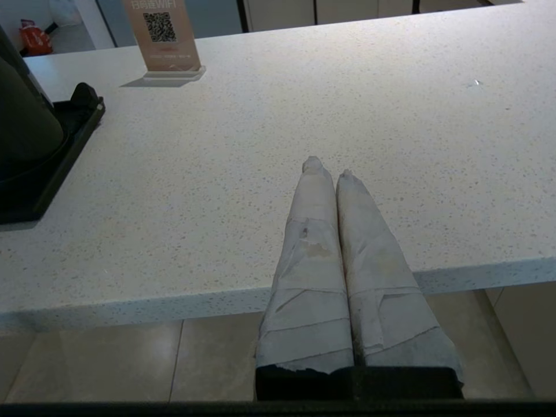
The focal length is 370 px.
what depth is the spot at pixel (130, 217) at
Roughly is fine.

approximately 40 cm

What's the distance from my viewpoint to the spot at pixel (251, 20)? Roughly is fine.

approximately 176 cm

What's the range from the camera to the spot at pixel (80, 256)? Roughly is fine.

approximately 37 cm

